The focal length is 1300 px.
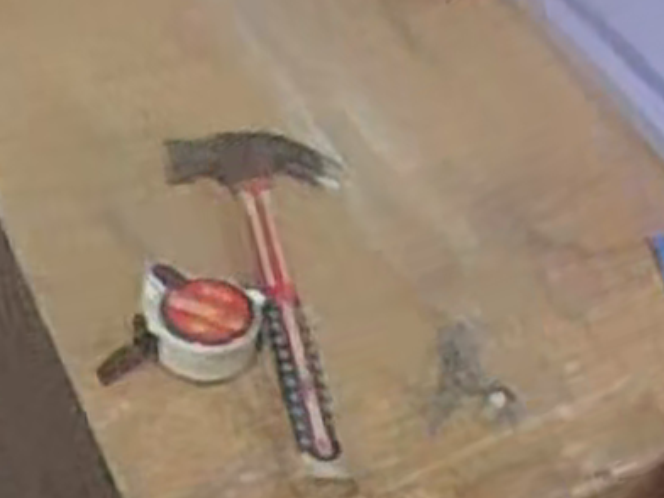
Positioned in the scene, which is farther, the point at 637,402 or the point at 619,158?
the point at 619,158

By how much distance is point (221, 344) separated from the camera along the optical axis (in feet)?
2.474

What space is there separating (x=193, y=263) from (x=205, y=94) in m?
0.170

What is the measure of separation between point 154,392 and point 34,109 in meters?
0.242

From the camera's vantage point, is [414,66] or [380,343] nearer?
[380,343]

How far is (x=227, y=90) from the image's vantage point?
0.976 metres

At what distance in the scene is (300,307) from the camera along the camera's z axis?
79.9cm

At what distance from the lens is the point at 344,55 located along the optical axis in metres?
1.024

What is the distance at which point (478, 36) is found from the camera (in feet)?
3.445

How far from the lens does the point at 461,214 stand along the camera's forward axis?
0.893 m

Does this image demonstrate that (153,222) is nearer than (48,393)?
No

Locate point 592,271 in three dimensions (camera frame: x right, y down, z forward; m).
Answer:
(0.167, 0.016, 0.871)

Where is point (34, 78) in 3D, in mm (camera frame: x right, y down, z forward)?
(-206, -119, 896)

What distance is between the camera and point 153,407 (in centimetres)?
74.9

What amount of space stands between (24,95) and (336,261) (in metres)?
0.245

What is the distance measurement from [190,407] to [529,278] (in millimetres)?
248

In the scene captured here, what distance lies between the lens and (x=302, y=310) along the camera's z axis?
79.5 cm

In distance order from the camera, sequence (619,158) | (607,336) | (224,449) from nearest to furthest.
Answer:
(224,449) < (607,336) < (619,158)

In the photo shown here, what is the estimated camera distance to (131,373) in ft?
2.487

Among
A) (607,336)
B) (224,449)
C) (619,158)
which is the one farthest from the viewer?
(619,158)

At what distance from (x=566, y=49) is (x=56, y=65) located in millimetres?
396

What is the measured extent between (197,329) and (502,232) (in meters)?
0.240

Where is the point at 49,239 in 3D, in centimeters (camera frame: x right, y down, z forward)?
(-18.1, -0.6, 82.6)
